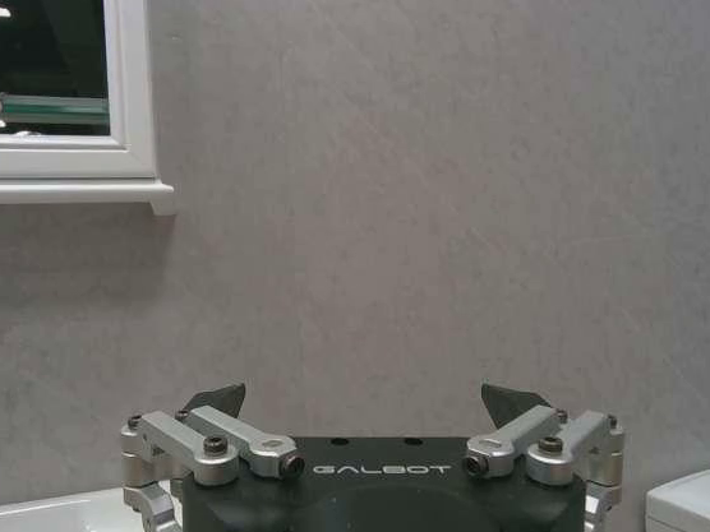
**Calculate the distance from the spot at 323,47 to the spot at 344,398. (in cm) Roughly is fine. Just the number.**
55

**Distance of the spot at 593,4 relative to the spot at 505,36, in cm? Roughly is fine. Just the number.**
22

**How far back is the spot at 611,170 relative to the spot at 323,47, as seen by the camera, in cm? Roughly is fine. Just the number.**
16

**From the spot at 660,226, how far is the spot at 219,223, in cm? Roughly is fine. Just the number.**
83

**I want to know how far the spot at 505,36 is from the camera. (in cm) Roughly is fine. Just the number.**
91

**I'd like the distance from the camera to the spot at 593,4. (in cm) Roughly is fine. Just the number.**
98

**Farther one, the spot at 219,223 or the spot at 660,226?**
spot at 660,226

